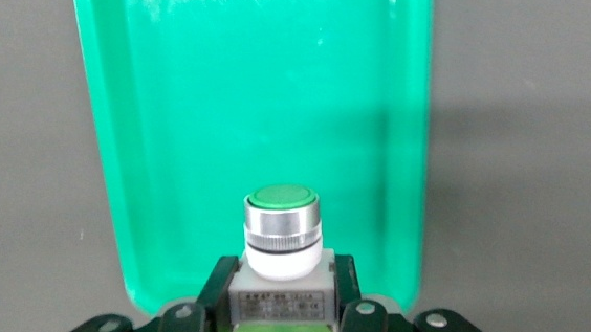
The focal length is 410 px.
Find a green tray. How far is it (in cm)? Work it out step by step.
Location: (257, 49)
Edges: (95, 118), (428, 109)
Size in pixels = sqrt((428 - 95)**2 + (118 - 109)**2) = 333 px
Real size ~ 26.3 cm
Distance from the camera = focal length * real size / size in pixels = 410 * 26.3 / 333 = 32.4 cm
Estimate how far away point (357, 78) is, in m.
0.330
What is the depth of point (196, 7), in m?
0.322
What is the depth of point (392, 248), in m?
0.355
